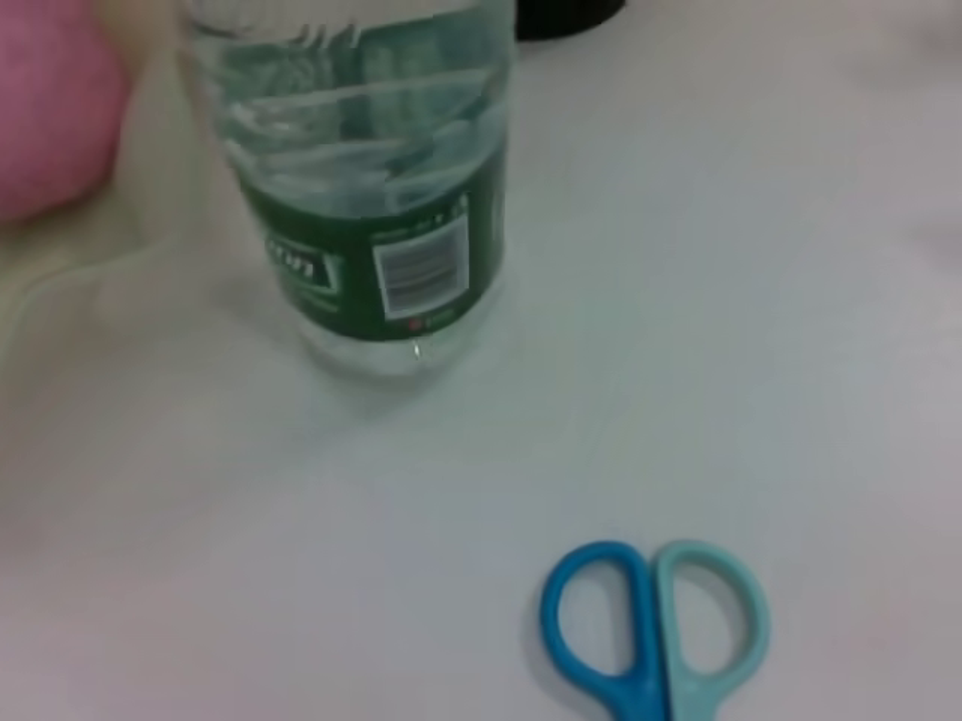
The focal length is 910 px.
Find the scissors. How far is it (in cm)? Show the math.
Pixel: (659, 690)
Edges: (541, 630), (768, 630)
Size in pixels = 768 - 541 = 227 px
Real size ≈ 5.3 cm
Depth = focal length × real size / size in pixels = 910 × 5.3 / 227 = 21.2 cm
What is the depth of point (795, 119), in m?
0.283
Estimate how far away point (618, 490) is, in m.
0.234
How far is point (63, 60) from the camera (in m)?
0.236
